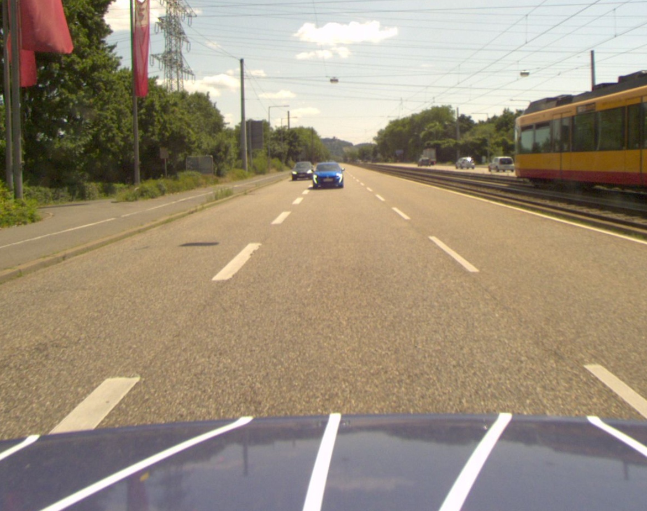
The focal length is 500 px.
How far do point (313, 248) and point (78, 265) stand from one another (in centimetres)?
413

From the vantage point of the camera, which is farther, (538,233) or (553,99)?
(553,99)

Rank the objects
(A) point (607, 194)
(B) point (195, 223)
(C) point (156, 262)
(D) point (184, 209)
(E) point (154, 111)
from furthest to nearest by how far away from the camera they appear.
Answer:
(E) point (154, 111)
(A) point (607, 194)
(D) point (184, 209)
(B) point (195, 223)
(C) point (156, 262)

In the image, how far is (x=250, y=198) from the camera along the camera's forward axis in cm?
2341

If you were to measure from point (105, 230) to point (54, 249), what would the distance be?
2.63 metres

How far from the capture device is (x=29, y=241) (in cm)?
1106

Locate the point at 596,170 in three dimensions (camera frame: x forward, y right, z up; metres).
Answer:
(16.16, 9.04, 2.83)

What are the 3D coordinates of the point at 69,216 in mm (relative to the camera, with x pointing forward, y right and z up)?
(16239, -8050, 1335)

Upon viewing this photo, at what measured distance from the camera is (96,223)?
555 inches

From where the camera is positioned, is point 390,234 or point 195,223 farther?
point 195,223

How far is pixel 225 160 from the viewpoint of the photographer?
37.0 metres

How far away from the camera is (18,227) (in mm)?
13089

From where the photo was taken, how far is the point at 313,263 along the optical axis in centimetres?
828

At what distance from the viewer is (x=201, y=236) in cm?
1191

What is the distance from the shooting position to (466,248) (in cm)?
901

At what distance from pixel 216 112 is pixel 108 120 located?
32554 millimetres

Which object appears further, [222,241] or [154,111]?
[154,111]

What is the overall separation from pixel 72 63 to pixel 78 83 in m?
2.28

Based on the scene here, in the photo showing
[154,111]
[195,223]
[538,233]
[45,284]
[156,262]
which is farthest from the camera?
[154,111]

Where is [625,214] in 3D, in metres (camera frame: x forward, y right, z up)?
(13.13, 7.99, 1.13)

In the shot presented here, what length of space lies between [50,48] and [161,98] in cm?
2282

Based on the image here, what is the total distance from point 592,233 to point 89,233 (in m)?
11.1

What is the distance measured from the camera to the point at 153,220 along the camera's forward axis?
576 inches
